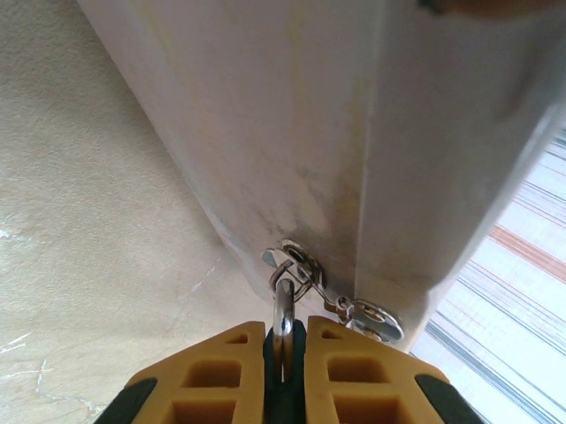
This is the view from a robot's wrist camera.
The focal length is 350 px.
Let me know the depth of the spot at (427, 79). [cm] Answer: 4.0 cm
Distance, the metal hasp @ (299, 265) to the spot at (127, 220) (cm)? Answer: 8.3 cm
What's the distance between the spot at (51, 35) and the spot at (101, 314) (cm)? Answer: 11.8 cm
